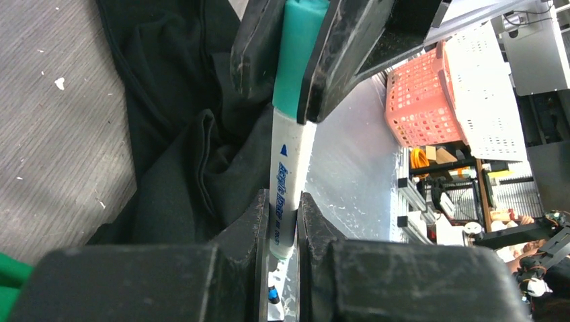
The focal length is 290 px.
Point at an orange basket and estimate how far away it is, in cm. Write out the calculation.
Location: (420, 105)
Opposite edges: (386, 107), (452, 92)
Span in the image = √((452 - 386)² + (107 - 92)²) = 68 px
Real span ≈ 16.9 cm
Distance = focal length × real span / span in the image = 290 × 16.9 / 68 = 72.1 cm
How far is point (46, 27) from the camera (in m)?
0.236
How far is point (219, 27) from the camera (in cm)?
35.4
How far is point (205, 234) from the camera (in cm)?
25.6
